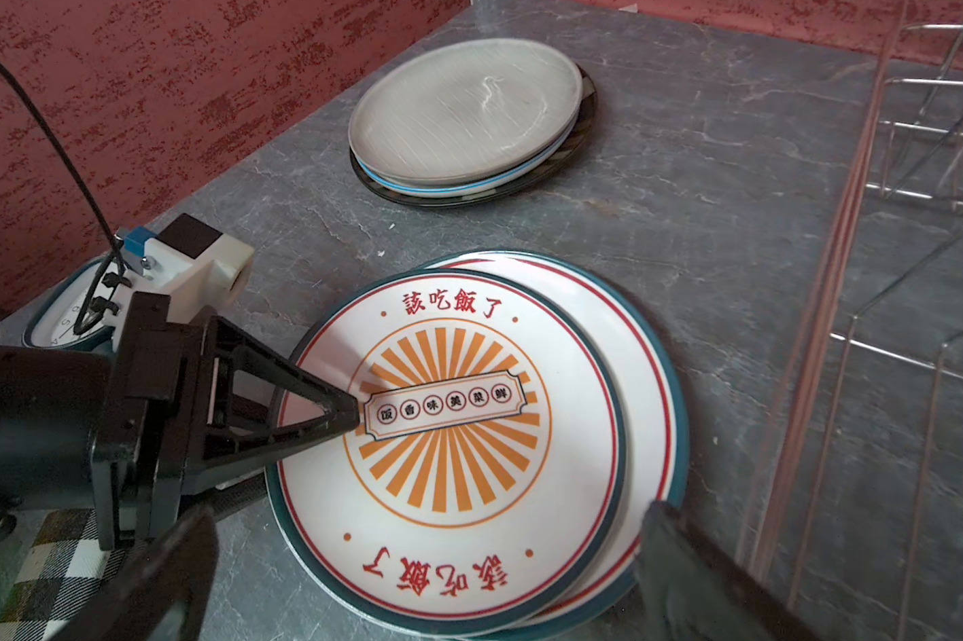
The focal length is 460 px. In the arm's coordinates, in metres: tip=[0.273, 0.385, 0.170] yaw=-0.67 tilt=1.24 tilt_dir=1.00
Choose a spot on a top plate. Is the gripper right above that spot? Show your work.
Top plate: pixel (454, 483)
Going straight down, the gripper lands at: (500, 632)
Error right in the picture ~ -0.015 m
Error up in the picture ~ 0.058 m
Picture right, in the arm's axes = (cos(yaw), sin(yaw)) = (cos(-0.67), sin(-0.67)) = (0.784, -0.621)
Picture up, in the arm's axes = (-sin(yaw), cos(yaw)) = (0.621, 0.784)
Move = error right * picture right + error up * picture up = -0.015 * (0.784, -0.621) + 0.058 * (0.621, 0.784) = (0.024, 0.055) m
Target = tip + move = (0.273, 0.385) + (0.024, 0.055) = (0.297, 0.440) m
Distance to move = sqrt(0.024**2 + 0.055**2) = 0.060 m
Lined up (within 0.02 m)? 0.060 >= 0.02, so no
